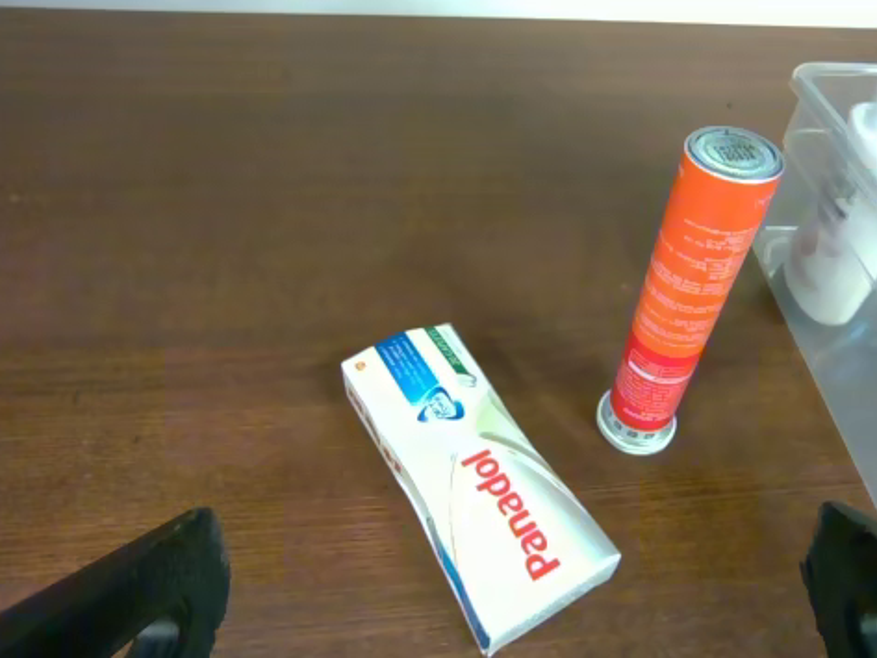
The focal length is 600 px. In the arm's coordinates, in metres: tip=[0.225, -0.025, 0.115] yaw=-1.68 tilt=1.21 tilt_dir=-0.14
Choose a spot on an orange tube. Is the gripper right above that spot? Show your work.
Orange tube: pixel (694, 288)
Going straight down, the gripper lands: below the image
Gap right in the image ≈ 0.056 m
Gap up in the image ≈ 0.096 m
Image right, in the arm's axes = (cos(yaw), sin(yaw)) = (cos(-1.68), sin(-1.68)) = (-0.109, -0.994)
Image up, in the arm's axes = (-sin(yaw), cos(yaw)) = (0.994, -0.109)
Move = gap right × image right + gap up × image up = 0.056 × (-0.109, -0.994) + 0.096 × (0.994, -0.109) = (0.089, -0.066) m
Goal = tip + move = (0.225, -0.025) + (0.089, -0.066) = (0.314, -0.091) m
Distance to move = √(0.089² + (-0.066)²) = 0.111 m
Lined up (within 0.02 m)? 0.111 ≥ 0.02, so no
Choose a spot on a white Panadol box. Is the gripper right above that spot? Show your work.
White Panadol box: pixel (475, 488)
Going straight down, the gripper lands: below the image
Gap right in the image ≈ -0.008 m
Gap up in the image ≈ 0.060 m
Image right, in the arm's axes = (cos(yaw), sin(yaw)) = (cos(-1.68), sin(-1.68)) = (-0.109, -0.994)
Image up, in the arm's axes = (-sin(yaw), cos(yaw)) = (0.994, -0.109)
Move = gap right × image right + gap up × image up = -0.008 × (-0.109, -0.994) + 0.060 × (0.994, -0.109) = (0.061, 0.001) m
Goal = tip + move = (0.225, -0.025) + (0.061, 0.001) = (0.286, -0.024) m
Distance to move = √(0.061² + 0.001²) = 0.061 m
Lined up (within 0.02 m)? 0.061 ≥ 0.02, so no
